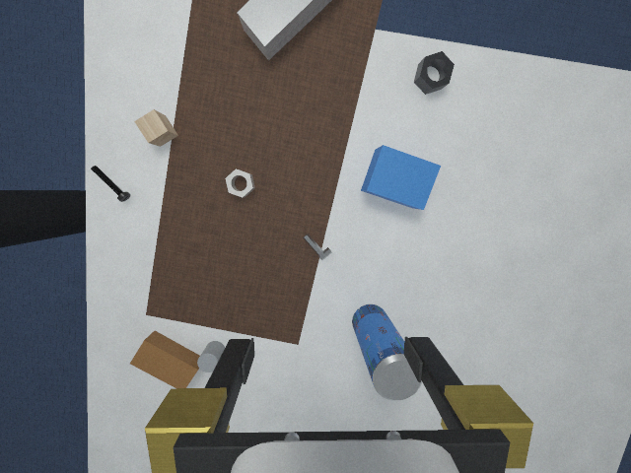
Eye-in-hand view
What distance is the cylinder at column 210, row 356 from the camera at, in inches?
Approx. 14.7 in
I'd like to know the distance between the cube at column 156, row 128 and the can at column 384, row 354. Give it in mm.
Approx. 368 mm
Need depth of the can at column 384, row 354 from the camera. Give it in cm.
Approx. 28.5 cm
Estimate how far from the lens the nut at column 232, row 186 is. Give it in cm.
Approx. 35.5 cm
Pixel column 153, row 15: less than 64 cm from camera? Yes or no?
Yes
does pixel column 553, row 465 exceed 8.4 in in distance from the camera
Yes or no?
Yes
